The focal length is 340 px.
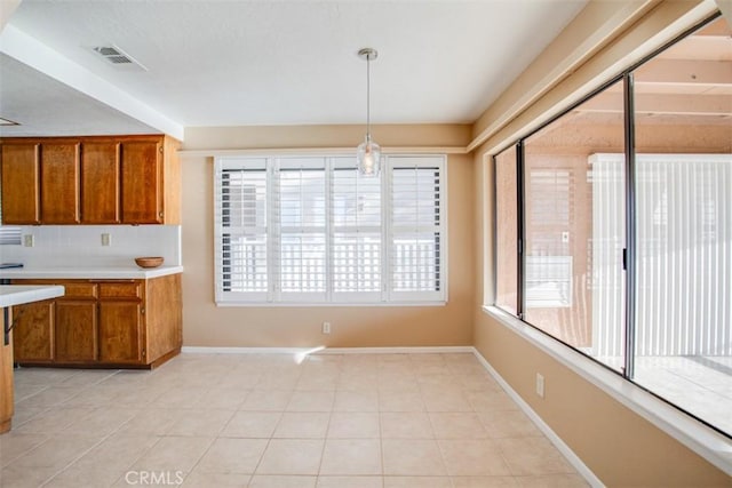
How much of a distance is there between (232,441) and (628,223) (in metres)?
2.62

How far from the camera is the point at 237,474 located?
191cm

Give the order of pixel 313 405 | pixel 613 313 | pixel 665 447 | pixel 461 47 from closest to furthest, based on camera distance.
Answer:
pixel 665 447 < pixel 613 313 < pixel 461 47 < pixel 313 405

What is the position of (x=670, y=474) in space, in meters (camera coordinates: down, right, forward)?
(0.91, 1.19, 1.34)

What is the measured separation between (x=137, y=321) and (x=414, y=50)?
11.1 feet

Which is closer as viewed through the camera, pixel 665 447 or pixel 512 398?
pixel 665 447

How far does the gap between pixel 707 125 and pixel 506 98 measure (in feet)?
5.39

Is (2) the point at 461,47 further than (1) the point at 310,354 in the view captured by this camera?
No

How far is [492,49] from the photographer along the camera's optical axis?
2.25 metres

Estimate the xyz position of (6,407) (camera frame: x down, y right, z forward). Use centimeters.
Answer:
(110, -243, 231)

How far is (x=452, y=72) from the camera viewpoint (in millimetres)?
2578

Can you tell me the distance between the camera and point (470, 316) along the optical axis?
3.82 meters

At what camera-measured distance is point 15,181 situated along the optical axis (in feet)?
11.6

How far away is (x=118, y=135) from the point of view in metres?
3.51

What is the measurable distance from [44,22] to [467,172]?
11.5ft

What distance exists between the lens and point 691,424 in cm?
130

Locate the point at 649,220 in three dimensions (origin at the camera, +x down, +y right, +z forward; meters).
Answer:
(-0.11, 1.34, 1.62)

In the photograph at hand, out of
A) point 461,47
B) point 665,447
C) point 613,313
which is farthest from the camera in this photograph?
point 461,47

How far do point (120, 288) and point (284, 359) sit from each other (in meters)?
1.73

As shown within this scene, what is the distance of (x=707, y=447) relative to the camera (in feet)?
3.86

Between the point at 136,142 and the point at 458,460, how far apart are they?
4013mm

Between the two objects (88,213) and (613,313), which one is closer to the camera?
(613,313)

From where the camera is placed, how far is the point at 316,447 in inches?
84.5
